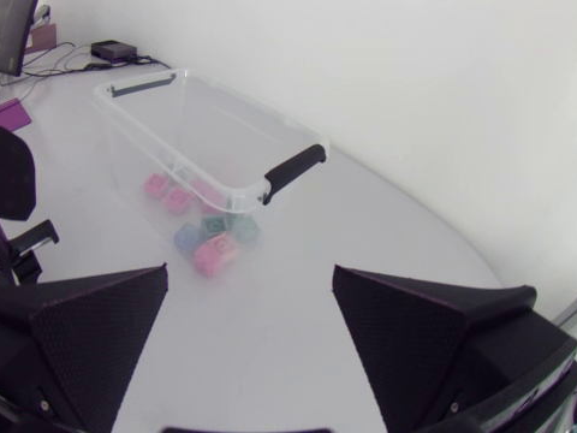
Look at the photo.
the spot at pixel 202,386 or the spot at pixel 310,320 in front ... the spot at pixel 202,386
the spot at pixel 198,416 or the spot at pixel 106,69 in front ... the spot at pixel 198,416
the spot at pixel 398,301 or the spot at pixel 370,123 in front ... the spot at pixel 398,301
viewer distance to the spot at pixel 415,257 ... 50.9 centimeters
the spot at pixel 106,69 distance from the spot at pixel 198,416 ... 106.6 centimeters
